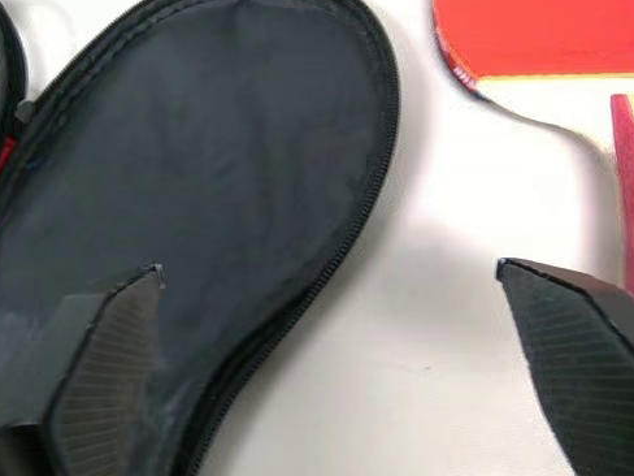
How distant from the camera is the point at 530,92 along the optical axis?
18.4 cm

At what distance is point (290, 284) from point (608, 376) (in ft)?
0.362

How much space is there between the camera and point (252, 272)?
0.589 feet

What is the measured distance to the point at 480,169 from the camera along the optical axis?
0.189 meters

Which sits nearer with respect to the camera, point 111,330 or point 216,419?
point 111,330

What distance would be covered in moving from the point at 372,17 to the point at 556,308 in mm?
144

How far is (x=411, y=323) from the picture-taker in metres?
0.174

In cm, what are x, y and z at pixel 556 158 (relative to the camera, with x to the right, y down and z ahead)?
(8.4, -2.8, 18.6)

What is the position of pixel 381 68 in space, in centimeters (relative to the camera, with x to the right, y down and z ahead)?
(2.4, -6.3, 19.2)

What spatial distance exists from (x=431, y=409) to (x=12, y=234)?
0.567 ft

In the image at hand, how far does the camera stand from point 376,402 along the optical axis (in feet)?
0.552

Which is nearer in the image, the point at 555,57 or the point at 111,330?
the point at 111,330

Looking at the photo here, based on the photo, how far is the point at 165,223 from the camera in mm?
193

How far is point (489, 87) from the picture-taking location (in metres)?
0.187

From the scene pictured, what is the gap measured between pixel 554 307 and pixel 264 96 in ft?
0.470

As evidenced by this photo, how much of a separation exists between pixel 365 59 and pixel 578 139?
0.081 m

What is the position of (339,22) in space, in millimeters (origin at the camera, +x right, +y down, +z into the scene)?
(9, -84, 202)

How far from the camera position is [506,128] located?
19.2 cm

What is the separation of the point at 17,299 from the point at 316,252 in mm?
116

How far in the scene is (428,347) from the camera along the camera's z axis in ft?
0.562
